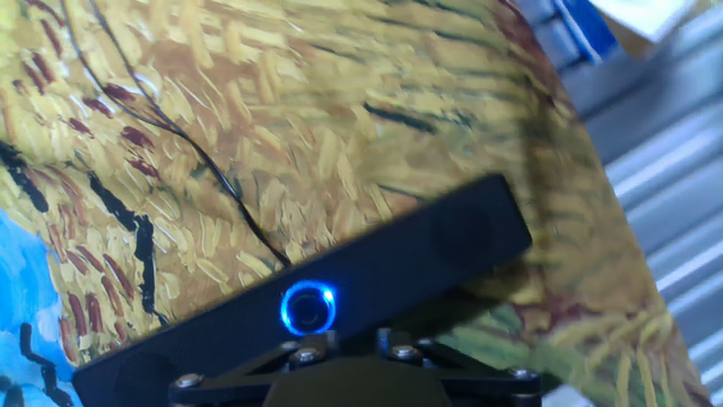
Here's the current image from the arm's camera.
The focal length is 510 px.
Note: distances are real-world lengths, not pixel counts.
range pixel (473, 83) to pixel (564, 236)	139 mm
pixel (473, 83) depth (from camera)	401 mm
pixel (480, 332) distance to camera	394 mm
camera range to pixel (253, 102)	395 mm
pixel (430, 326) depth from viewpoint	393 mm
